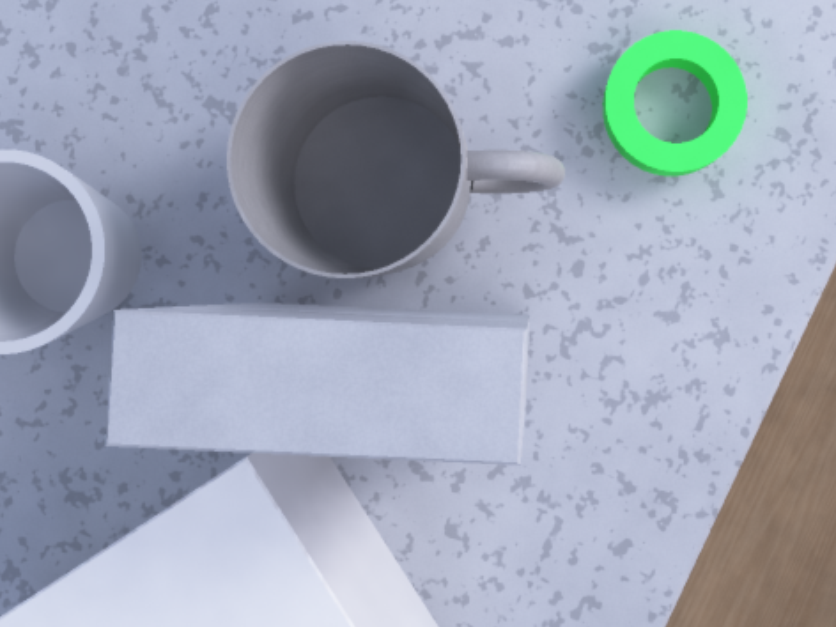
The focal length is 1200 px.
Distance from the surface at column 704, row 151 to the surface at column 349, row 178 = 13 cm
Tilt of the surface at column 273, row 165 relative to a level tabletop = 88°
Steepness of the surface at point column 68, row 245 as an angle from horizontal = 0°
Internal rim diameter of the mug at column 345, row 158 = 7 cm
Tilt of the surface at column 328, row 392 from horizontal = 0°
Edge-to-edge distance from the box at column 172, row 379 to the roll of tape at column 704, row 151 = 7 cm
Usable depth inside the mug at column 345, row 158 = 8 cm
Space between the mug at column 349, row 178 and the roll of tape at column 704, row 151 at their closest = 3 cm
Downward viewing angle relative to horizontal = 84°
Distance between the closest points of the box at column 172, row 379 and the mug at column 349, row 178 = 1 cm
